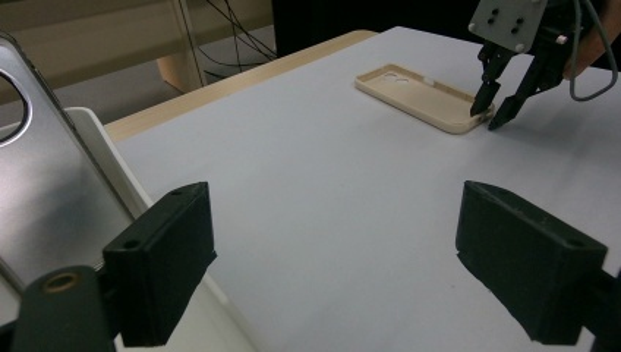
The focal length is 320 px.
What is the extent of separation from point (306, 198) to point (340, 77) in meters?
0.260

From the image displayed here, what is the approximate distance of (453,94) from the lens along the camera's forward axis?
403mm

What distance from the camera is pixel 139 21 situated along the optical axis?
4.593ft

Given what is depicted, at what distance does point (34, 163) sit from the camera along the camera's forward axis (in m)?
0.209

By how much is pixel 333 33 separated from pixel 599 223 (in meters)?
1.416

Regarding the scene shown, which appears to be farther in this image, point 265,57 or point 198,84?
point 265,57

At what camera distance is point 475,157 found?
310 mm

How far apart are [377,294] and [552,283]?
15.0 cm

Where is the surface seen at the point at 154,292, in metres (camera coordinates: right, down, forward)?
(-0.032, 0.025, 0.066)

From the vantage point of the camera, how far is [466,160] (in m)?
0.307

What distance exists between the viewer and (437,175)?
0.292 metres

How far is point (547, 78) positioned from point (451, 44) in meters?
0.297

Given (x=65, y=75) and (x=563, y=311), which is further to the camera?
(x=65, y=75)

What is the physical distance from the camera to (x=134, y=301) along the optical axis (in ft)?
0.215

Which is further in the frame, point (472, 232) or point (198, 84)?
point (198, 84)

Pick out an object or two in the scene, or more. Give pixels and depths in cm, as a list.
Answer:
- case [418,91]: 41.7 cm
- grey plate [44,191]: 21.2 cm

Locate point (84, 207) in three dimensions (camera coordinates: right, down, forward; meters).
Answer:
(-0.160, 0.023, 0.225)

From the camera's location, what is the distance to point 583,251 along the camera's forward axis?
62mm
